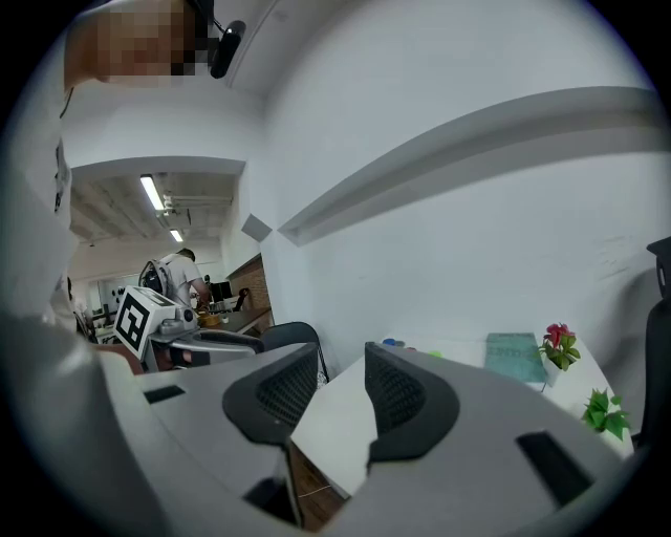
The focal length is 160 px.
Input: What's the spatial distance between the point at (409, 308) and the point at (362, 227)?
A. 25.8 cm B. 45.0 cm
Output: B
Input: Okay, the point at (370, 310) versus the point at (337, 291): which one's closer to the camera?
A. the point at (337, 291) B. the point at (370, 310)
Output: B
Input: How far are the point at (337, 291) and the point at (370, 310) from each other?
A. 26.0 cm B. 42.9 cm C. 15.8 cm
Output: A
